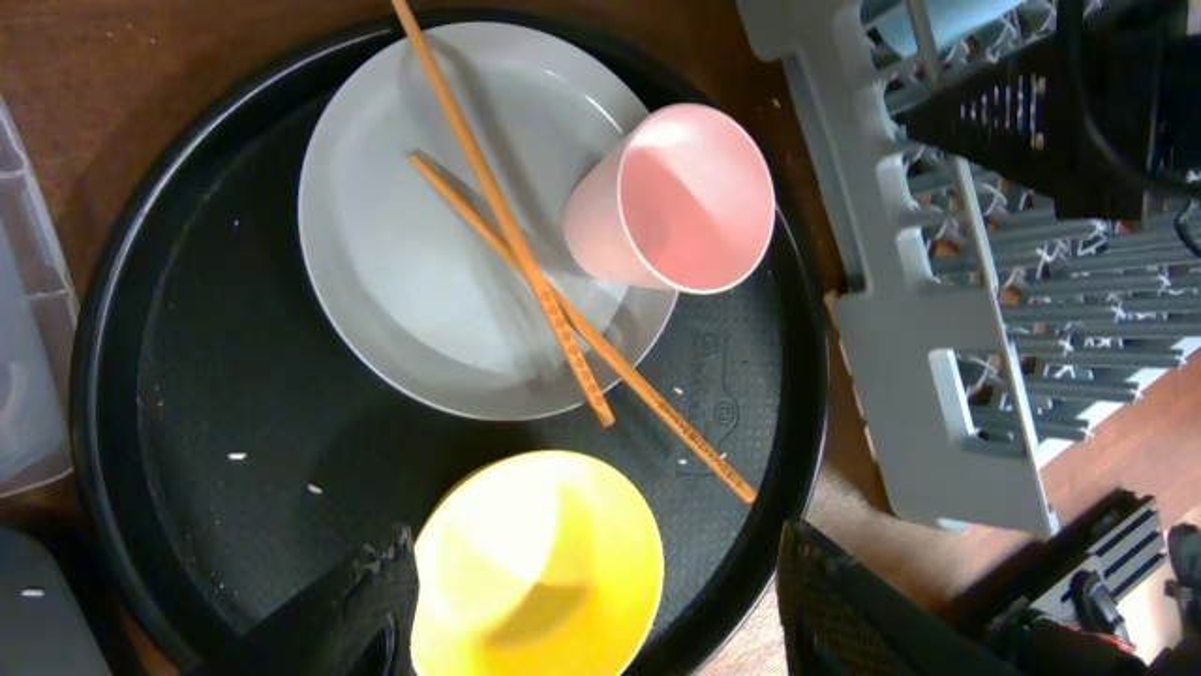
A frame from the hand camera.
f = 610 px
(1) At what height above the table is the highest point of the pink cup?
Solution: about 9.2 cm
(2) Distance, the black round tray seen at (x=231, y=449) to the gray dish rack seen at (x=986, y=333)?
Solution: about 35.4 cm
